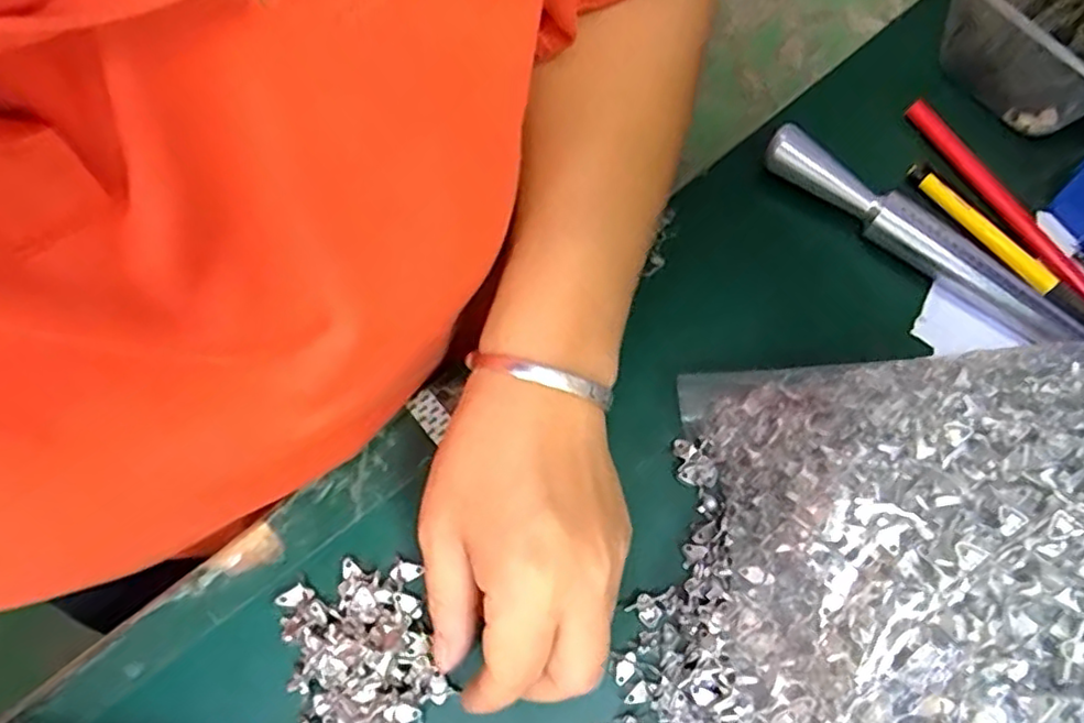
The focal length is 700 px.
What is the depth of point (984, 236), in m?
0.341
